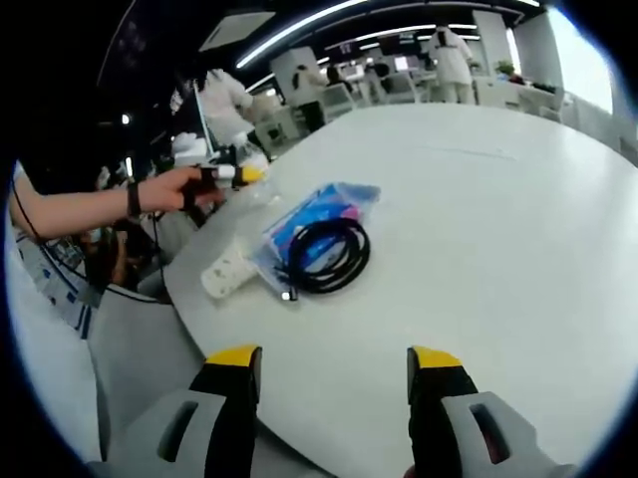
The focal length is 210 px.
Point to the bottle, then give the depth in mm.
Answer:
(245,154), 377 mm

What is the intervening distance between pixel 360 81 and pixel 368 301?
149.65 inches

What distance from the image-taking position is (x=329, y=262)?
0.265m

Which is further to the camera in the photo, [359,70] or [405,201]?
[359,70]

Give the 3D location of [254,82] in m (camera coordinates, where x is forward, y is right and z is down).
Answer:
(3.368, -1.645, -3.672)

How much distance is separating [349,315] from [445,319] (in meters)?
0.100

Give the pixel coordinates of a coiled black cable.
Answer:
(325, 254)

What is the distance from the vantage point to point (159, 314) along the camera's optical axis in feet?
0.923

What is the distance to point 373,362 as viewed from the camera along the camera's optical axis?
0.171m

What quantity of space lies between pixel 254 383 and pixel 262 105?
5037mm

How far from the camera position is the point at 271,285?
28.4 centimetres

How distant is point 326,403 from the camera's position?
155mm

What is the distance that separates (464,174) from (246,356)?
1.333 feet

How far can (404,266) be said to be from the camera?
233 mm

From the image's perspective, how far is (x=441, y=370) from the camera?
0.064 m

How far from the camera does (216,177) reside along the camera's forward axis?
1.079 ft

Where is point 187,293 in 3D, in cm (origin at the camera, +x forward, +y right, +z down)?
(34.6, -28.2, 9.1)

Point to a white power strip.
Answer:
(227,270)

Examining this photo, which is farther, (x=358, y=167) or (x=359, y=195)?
(x=358, y=167)

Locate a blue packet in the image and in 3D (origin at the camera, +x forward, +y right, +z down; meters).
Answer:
(321, 217), at (0.307, -0.011, -0.045)

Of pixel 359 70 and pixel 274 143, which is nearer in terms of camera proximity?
pixel 359 70
